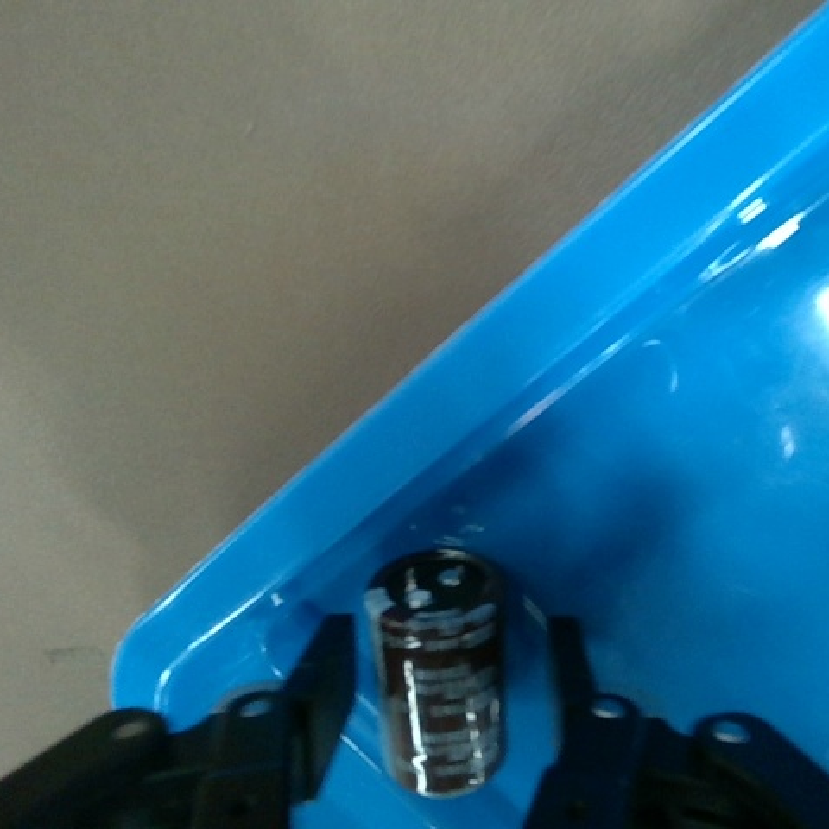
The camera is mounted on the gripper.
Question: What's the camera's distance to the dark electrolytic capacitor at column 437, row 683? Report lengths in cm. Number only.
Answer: 13.3

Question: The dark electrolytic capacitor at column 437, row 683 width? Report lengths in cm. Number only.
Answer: 2.6

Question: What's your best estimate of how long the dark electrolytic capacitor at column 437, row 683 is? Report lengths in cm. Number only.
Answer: 5.3

